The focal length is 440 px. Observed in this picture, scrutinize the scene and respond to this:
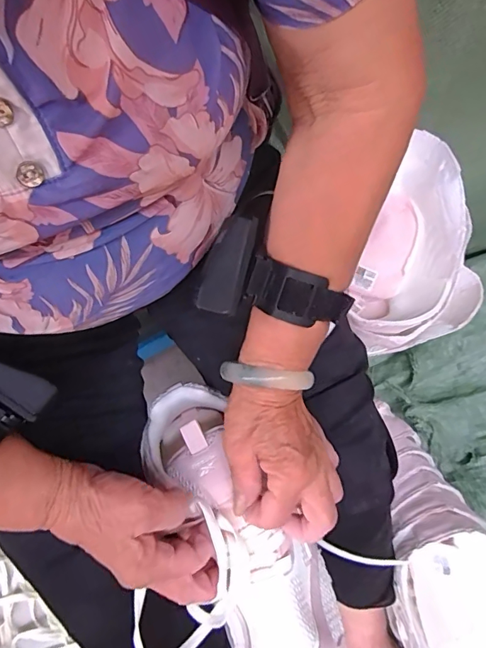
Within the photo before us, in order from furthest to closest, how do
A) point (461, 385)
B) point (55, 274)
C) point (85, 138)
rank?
1. point (461, 385)
2. point (55, 274)
3. point (85, 138)

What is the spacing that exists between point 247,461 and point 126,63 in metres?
0.25

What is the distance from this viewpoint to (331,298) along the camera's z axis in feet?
0.98

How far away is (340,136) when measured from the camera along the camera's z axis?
0.26 metres

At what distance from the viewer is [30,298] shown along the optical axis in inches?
11.28

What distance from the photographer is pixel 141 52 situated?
0.588 ft

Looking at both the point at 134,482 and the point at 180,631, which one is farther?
the point at 180,631

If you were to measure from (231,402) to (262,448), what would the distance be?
36mm

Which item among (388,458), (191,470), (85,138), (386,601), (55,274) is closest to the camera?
(85,138)

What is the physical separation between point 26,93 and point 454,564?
25.85 inches

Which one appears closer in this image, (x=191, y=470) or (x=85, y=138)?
(x=85, y=138)

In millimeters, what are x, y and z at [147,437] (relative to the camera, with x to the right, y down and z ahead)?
(-88, 101, 404)

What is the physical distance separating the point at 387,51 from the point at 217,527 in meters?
0.32

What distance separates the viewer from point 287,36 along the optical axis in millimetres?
221

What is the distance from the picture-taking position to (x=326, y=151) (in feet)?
0.85

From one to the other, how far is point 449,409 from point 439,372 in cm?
6.9

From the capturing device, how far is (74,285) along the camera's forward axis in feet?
0.95

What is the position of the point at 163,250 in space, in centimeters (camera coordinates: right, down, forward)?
(-5.9, -5.4, 31.3)

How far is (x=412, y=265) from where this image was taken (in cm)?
51.5

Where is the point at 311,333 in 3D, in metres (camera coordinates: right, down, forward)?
(0.045, 0.005, 0.303)

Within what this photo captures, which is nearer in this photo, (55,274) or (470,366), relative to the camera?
(55,274)

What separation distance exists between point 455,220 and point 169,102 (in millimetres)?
385

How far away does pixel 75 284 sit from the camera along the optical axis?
0.954 feet
